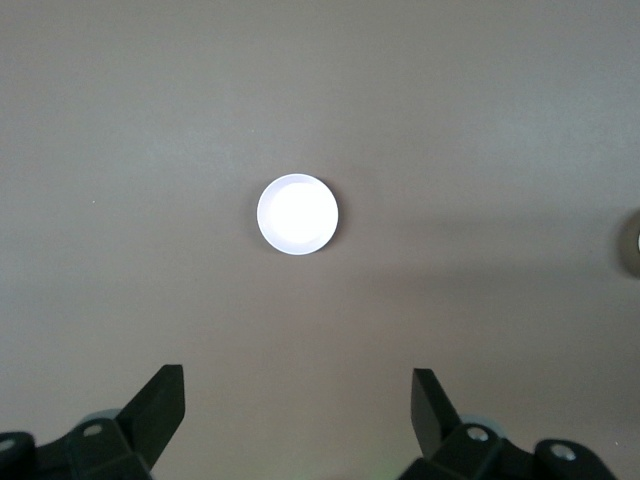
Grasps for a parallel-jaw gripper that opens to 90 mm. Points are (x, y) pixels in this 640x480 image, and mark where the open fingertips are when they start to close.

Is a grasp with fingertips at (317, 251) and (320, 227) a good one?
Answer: No

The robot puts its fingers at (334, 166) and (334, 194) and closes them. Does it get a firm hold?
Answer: No

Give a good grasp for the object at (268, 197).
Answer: [[311, 230], [326, 249]]

